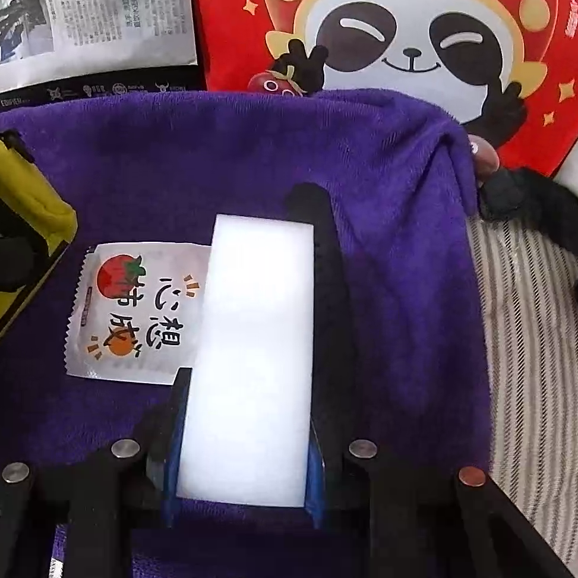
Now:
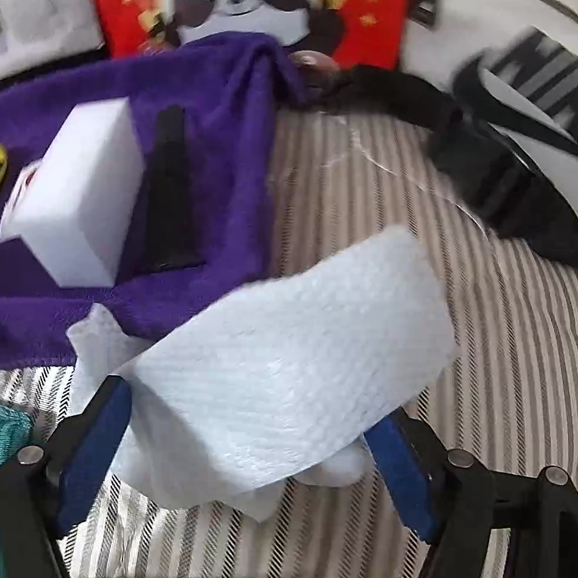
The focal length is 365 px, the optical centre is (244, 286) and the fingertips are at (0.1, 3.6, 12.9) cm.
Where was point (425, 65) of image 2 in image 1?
out of view
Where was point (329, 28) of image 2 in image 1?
[506, 117]
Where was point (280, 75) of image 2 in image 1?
[456, 173]
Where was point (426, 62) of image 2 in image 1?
out of view
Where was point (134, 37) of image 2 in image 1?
[250, 62]
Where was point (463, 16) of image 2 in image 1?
out of view
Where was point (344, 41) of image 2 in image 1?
[517, 136]
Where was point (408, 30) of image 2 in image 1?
out of view
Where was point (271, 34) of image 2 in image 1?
[446, 109]
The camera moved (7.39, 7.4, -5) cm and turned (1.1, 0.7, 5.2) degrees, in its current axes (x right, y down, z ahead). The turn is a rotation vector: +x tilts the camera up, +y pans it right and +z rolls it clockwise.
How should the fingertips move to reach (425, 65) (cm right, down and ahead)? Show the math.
Match in image 1: out of view, so can't triangulate
Estimated depth ≈ 18.5 cm
Right of the camera ≈ 11.8 cm
Down from the camera ≈ -14.5 cm
Offset = (right, down, depth) - fingertips = (11.8, -14.5, 18.5) - (0.1, 3.6, 12.9) = (11.7, -18.1, 5.6) cm
Is that point where the fingertips would close? no
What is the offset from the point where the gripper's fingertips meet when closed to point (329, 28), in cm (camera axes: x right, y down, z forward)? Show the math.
Match in image 1: (506, 117)
Lens distortion: too large to triangulate
Estimated depth ≈ 19.7 cm
Right of the camera ≈ 5.8 cm
Down from the camera ≈ -17.4 cm
Offset = (right, down, depth) - fingertips = (5.8, -17.4, 19.7) - (0.1, 3.6, 12.9) = (5.7, -21.0, 6.8) cm
Is that point where the fingertips would close? no
